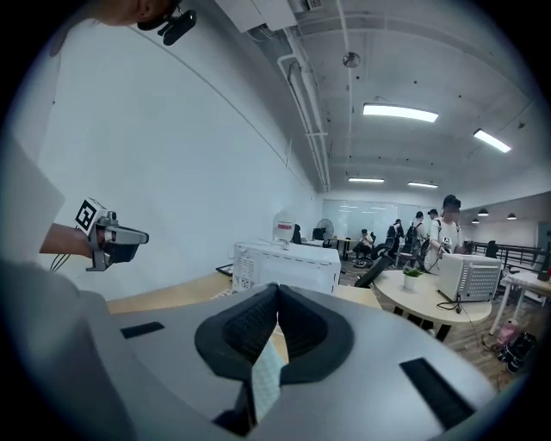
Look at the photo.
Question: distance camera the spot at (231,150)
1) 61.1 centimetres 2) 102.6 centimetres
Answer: 2)

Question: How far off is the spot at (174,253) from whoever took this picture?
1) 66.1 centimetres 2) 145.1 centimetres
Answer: 1)

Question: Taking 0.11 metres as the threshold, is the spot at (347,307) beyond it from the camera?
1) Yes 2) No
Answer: 2)

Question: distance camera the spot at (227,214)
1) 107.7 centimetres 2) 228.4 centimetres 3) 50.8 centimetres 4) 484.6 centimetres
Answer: 1)

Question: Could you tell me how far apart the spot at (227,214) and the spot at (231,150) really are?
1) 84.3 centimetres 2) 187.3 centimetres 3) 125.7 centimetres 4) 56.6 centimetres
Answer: 4)

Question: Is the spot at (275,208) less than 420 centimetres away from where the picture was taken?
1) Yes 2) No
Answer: 1)

